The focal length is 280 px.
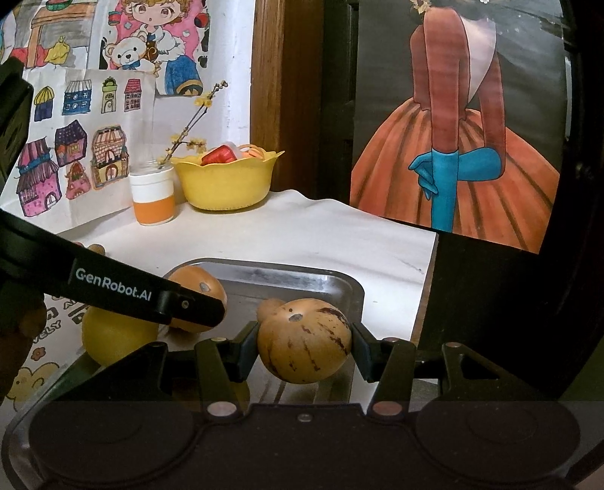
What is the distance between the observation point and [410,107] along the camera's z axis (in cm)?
61.0

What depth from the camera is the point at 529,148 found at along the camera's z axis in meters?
0.510

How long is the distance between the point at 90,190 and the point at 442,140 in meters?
0.770

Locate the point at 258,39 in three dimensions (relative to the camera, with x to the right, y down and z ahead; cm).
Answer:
(-10.3, -49.6, 48.4)

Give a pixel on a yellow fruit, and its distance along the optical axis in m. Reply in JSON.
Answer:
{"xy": [117, 336], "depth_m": 0.148}

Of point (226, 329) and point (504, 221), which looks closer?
point (226, 329)

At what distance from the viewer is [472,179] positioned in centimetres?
61.8

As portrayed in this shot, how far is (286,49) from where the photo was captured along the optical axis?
0.498 meters

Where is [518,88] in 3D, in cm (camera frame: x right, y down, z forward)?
(53.9, -43.4, 45.6)

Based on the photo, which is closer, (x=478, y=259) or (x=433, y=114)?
(x=433, y=114)

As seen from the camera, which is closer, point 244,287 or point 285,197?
point 244,287

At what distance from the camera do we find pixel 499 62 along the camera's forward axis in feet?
1.466

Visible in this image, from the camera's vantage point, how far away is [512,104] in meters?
0.483

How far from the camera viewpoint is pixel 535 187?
540mm

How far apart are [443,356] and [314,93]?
739 mm

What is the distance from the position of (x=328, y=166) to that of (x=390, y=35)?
16.75 inches

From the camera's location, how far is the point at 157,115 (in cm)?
43.4

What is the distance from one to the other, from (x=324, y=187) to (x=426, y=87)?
16.31 inches
